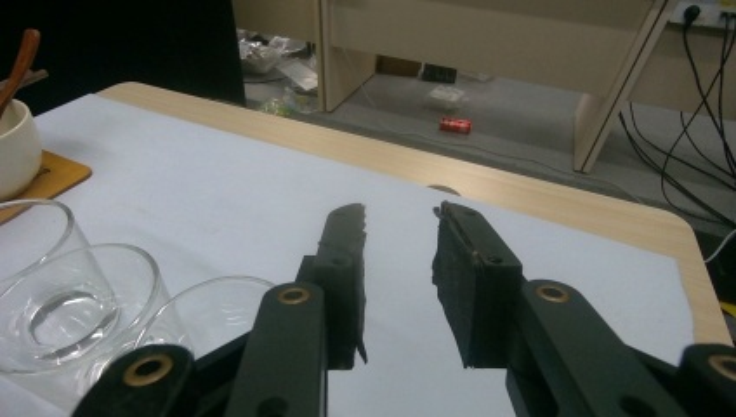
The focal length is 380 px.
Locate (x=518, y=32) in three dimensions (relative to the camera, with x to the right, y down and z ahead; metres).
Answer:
(0.544, -0.643, 1.361)

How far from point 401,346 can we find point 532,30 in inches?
56.08

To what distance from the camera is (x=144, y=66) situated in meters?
1.302

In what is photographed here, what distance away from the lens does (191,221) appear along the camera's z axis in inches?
13.40

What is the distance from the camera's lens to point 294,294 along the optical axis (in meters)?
0.071

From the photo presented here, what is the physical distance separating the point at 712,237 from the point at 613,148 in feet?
1.888

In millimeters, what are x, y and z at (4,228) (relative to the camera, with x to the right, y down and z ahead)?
(-223, 12, 230)

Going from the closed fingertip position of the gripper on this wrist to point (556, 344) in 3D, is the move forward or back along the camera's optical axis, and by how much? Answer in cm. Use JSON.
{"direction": "back", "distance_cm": 5.6}

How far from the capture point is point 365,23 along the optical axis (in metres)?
1.564

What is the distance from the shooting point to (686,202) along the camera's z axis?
1451mm

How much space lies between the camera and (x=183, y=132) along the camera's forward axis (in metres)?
0.455

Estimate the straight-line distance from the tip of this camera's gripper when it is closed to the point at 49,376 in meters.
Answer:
0.162

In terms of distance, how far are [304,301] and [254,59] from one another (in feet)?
8.012

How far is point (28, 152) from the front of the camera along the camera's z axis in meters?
0.339

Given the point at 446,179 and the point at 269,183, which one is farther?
the point at 446,179

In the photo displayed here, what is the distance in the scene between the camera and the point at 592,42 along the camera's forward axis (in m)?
1.291

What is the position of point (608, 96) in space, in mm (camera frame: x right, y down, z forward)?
(885, -415, 1379)

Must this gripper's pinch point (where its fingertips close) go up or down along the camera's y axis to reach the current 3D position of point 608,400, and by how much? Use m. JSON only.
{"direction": "down", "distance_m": 0.017}

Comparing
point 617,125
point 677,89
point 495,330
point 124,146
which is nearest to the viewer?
point 495,330

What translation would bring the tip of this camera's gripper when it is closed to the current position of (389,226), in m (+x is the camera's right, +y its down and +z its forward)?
(0.011, 0.009, 0.228)

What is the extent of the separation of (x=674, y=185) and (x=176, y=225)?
1863 mm

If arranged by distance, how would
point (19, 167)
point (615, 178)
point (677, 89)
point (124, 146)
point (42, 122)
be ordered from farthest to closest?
point (615, 178) > point (677, 89) > point (42, 122) > point (124, 146) > point (19, 167)

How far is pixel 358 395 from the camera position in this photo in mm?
231

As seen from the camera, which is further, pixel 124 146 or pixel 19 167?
pixel 124 146

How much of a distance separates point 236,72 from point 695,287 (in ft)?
5.593

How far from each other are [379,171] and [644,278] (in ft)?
0.890

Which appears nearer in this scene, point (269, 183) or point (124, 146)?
point (269, 183)
